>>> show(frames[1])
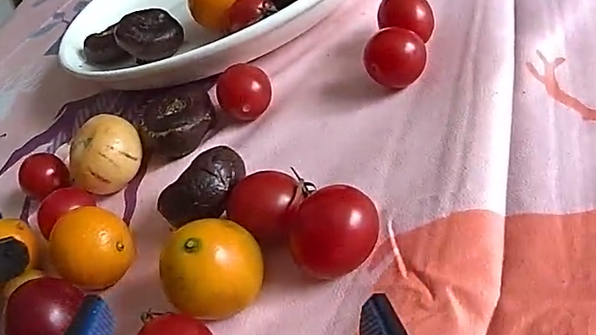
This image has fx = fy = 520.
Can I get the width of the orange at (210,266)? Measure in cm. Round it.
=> Somewhere near 4 cm.
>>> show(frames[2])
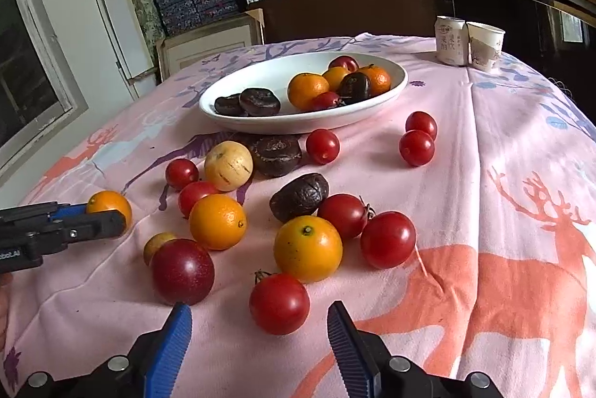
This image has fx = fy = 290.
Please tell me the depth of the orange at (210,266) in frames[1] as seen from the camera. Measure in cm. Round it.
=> It's roughly 17 cm from the lens.
